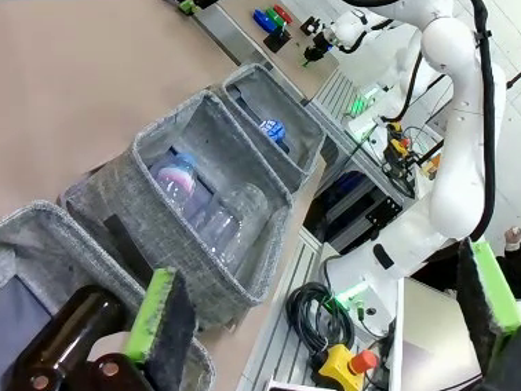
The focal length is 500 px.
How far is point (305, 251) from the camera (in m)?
1.13
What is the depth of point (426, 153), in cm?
245.6
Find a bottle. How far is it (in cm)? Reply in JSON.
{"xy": [175, 176], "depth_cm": 68.1}
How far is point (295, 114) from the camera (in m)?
1.10
